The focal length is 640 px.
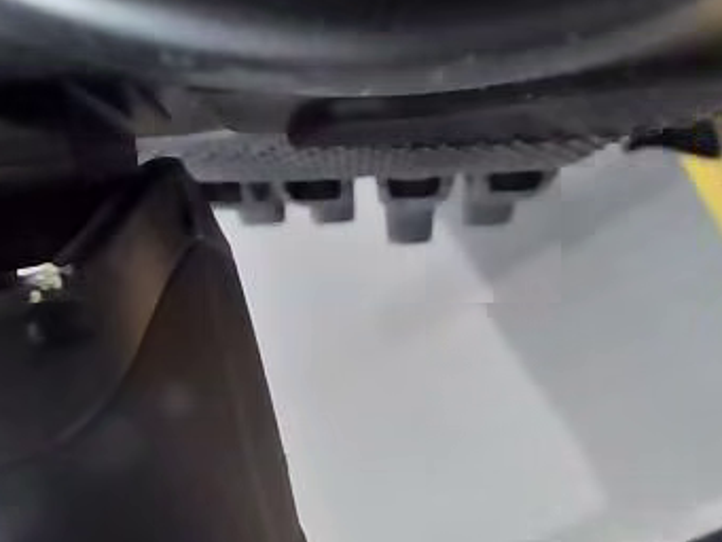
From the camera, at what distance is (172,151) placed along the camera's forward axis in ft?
0.249

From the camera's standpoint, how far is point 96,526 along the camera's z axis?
59 millimetres

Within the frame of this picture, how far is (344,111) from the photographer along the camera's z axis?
0.066m

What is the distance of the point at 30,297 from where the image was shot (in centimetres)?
5.5

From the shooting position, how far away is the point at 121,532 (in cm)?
6.0

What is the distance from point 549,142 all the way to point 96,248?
5.0cm

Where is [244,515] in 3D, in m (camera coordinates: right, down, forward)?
(-0.014, 0.029, 0.074)

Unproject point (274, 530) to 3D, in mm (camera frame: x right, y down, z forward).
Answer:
(-11, 32, 79)

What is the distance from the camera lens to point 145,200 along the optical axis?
65 millimetres

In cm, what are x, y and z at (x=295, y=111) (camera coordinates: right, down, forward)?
(-0.7, -1.7, 6.6)

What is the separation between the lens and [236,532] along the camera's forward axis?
2.84 inches

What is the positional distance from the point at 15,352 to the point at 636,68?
0.062 m

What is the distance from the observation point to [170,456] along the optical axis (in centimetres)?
6.5

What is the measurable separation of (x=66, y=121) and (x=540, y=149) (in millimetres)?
52

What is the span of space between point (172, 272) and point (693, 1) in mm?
54

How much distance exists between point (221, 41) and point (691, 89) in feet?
0.149

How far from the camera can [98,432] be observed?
0.059m

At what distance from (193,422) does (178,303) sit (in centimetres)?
1.3
